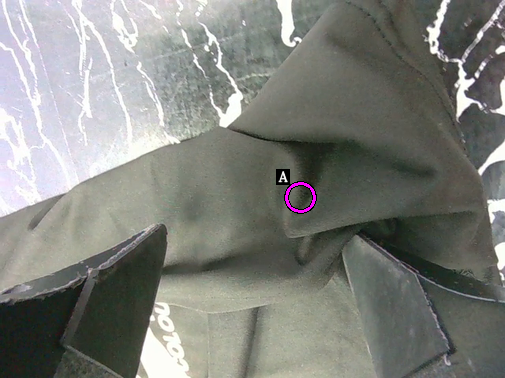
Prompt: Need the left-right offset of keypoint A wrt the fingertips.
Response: 2.1 centimeters to the right, approximately.

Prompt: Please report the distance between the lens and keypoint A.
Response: 13.2 centimeters or so.

